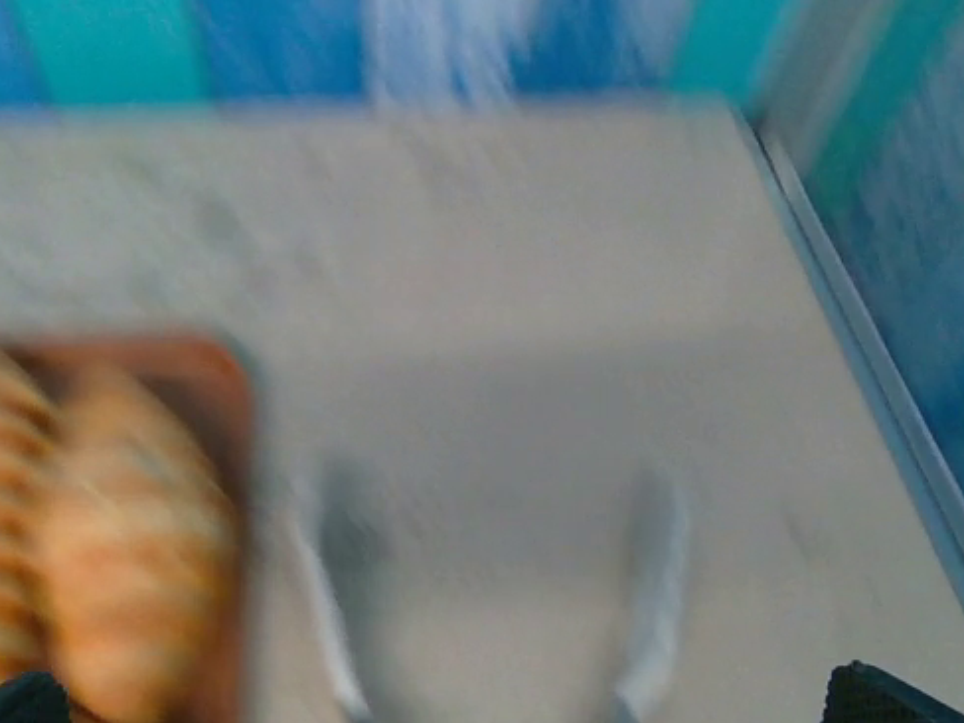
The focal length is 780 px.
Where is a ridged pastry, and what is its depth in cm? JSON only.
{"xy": [137, 508], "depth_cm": 26.6}
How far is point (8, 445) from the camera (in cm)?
28.9
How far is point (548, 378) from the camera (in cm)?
36.6
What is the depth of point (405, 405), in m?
0.35
